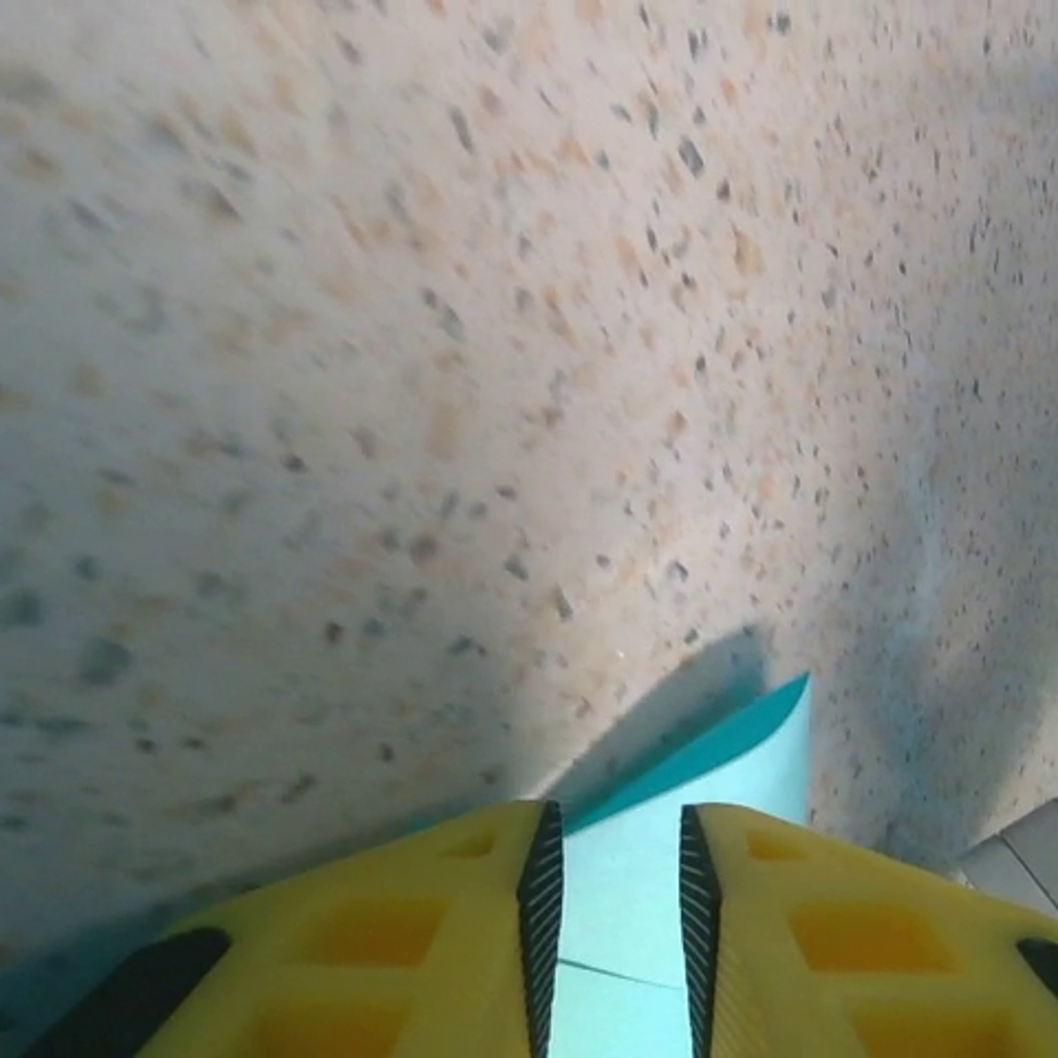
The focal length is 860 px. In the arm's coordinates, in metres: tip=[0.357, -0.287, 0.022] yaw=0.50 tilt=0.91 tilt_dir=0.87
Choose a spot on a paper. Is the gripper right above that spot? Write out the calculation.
Paper: at (620, 981)
Spot straight below the gripper: (540, 806)
Error right in the picture ≈ 0.016 m
Error up in the picture ≈ -0.034 m
Picture right, in the arm's axes = (cos(yaw), sin(yaw)) = (cos(0.50), sin(0.50)) = (0.878, 0.479)
Picture up, in the arm's axes = (-sin(yaw), cos(yaw)) = (-0.479, 0.878)
Move = error right × picture right + error up × picture up = 0.016 × (0.878, 0.479) + (-0.034) × (-0.479, 0.878) = (0.030, -0.022) m
New position = tip + move = (0.357, -0.287) + (0.030, -0.022) = (0.387, -0.309) m
Distance to move = √(0.030² + (-0.022)²) = 0.037 m
Lined up (within 0.02 m)? 0.037 ≥ 0.02, so no
